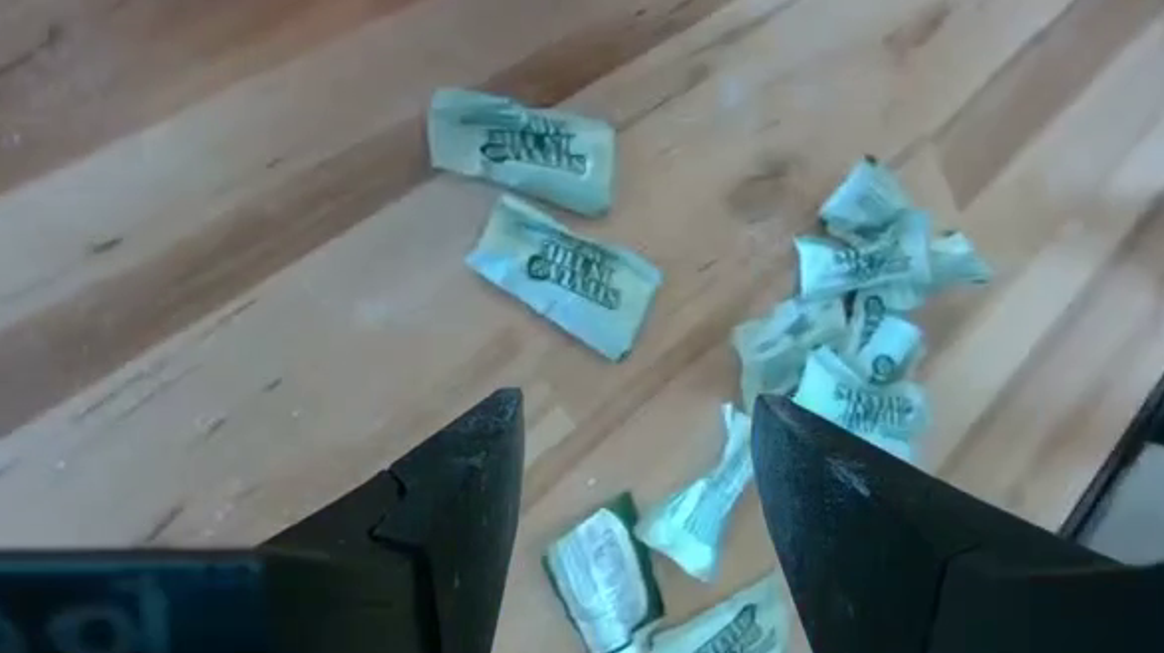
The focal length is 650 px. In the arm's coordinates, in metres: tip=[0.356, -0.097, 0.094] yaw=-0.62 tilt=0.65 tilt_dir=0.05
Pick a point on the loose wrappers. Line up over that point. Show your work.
Loose wrappers: at (563, 270)
Going straight down, the gripper lands at: (464, 390)
Offset right in the image ≈ 0.029 m
Offset up in the image ≈ 0.037 m
Image right, in the arm's axes = (cos(yaw), sin(yaw)) = (cos(-0.62), sin(-0.62)) = (0.814, -0.581)
Image up, in the arm's axes = (-sin(yaw), cos(yaw)) = (0.581, 0.814)
Move = offset right × image right + offset up × image up = 0.029 × (0.814, -0.581) + 0.037 × (0.581, 0.814) = (0.045, 0.013) m
Target = tip + move = (0.356, -0.097) + (0.045, 0.013) = (0.401, -0.084) m
Distance to move = √(0.045² + 0.013²) = 0.047 m
Already lined up (within 0.02 m)? 0.047 ≥ 0.02, so no
